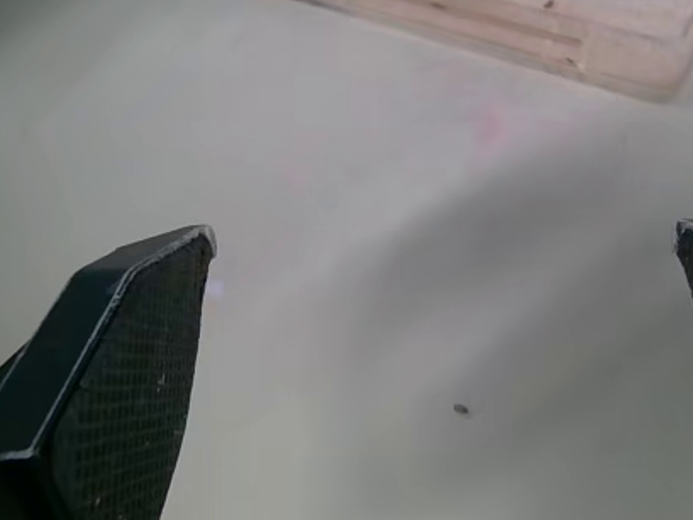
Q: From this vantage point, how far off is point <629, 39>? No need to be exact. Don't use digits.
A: one hundred ninety-three millimetres
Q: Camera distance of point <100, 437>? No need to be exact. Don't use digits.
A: sixty-seven millimetres
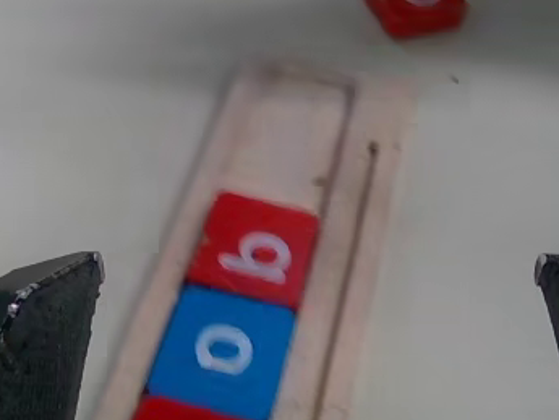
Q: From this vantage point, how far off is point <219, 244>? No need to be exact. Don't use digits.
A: one hundred seventy-nine millimetres
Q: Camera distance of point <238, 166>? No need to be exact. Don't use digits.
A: two hundred one millimetres
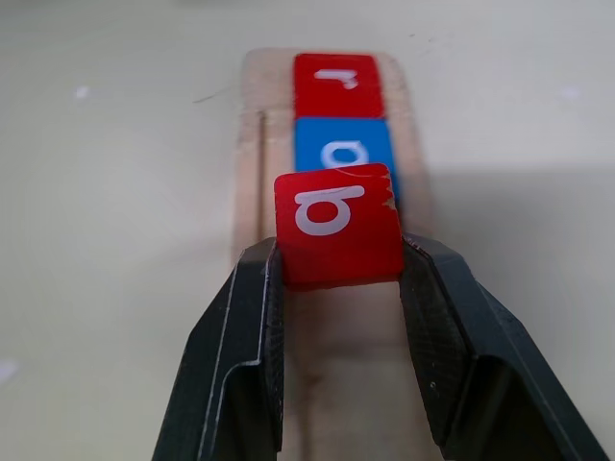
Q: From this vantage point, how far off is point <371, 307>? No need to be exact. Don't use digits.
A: one hundred five millimetres
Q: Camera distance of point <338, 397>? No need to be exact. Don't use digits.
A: ninety-three millimetres
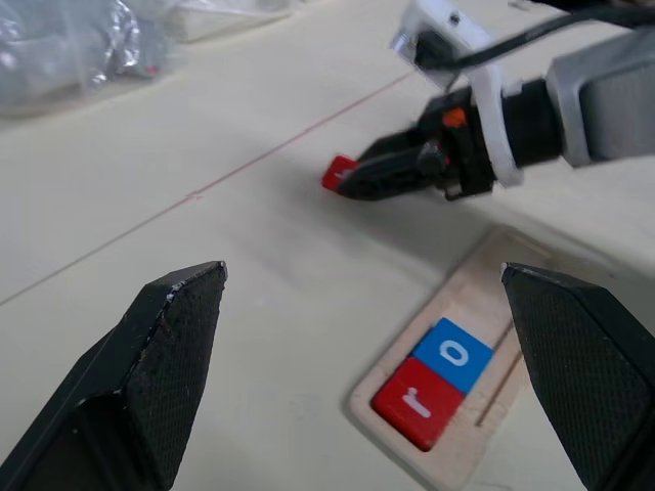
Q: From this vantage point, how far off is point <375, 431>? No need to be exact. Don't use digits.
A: one hundred seventy-six millimetres
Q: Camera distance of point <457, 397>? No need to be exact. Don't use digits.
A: one hundred eighty-five millimetres
